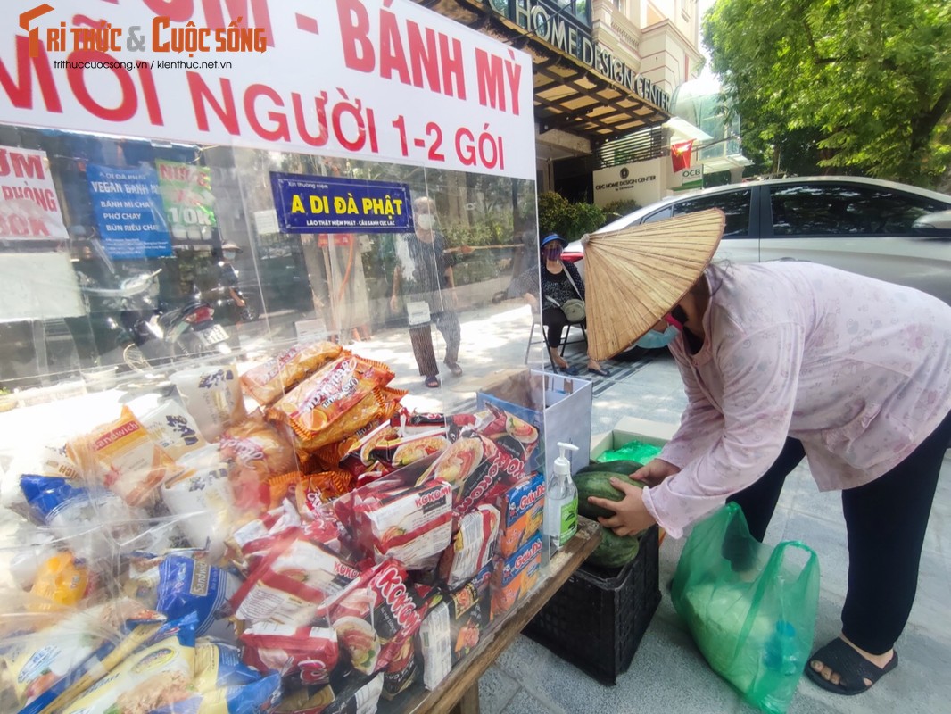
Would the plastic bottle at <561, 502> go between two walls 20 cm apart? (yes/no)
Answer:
Yes
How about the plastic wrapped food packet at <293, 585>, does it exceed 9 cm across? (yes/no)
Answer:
Yes
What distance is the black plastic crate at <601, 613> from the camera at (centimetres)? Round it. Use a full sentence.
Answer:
The black plastic crate at <601, 613> lies at roughly 113 cm from the camera.
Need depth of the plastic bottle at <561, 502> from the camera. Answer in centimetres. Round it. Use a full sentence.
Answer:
The camera is separated from the plastic bottle at <561, 502> by 103 cm.
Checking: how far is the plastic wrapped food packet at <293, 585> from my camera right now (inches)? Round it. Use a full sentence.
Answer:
The plastic wrapped food packet at <293, 585> lies at roughly 28 in from the camera.
